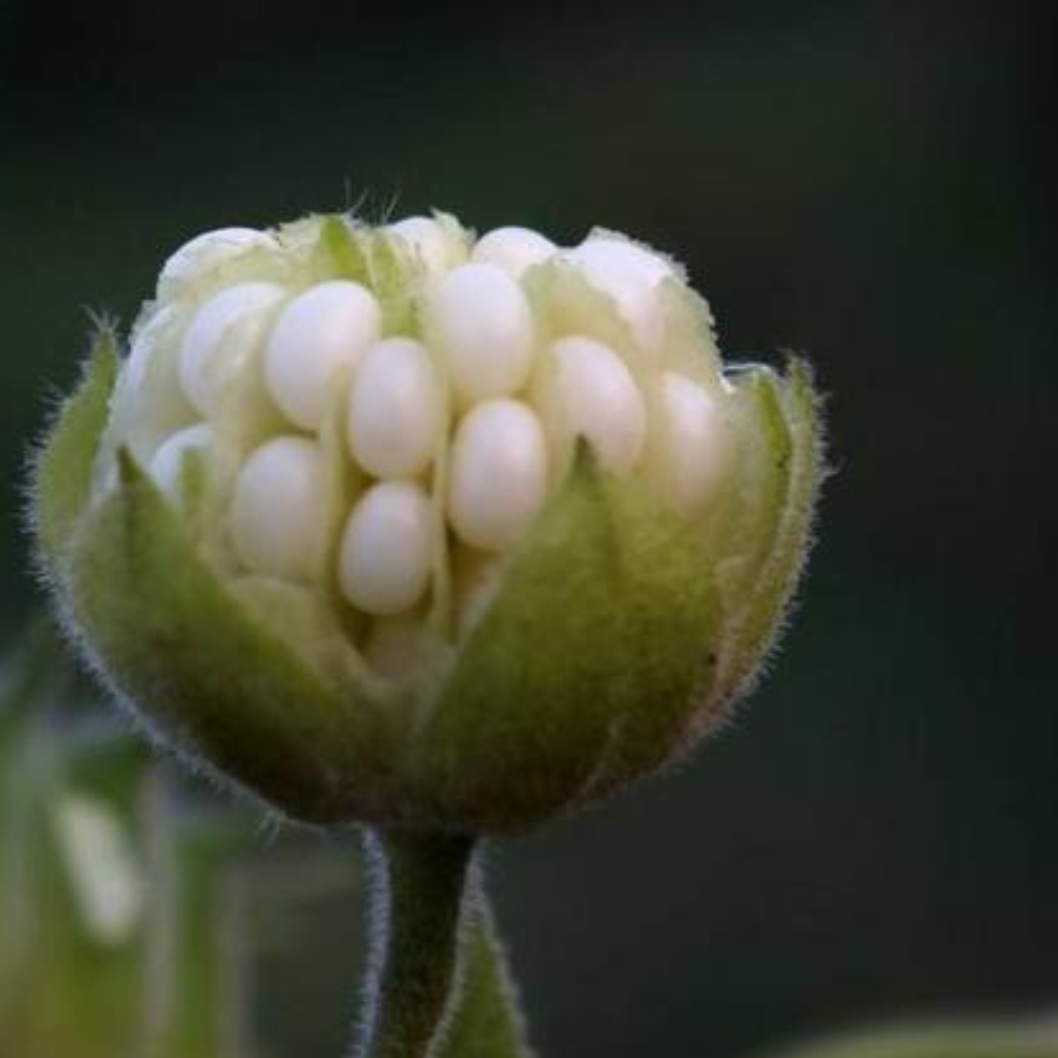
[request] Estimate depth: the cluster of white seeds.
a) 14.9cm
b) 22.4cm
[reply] a
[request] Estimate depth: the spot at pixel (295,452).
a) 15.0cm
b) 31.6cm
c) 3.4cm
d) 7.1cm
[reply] a
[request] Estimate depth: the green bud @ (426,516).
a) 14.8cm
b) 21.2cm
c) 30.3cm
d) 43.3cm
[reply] a
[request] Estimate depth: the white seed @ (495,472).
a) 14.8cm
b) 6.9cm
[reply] a
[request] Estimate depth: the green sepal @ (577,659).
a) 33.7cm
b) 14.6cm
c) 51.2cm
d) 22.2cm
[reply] b
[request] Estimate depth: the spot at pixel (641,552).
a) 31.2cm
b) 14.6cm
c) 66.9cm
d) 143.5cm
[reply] b
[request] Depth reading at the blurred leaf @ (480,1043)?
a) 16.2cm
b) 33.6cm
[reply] a
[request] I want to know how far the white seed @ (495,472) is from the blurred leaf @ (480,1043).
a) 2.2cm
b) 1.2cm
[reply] a
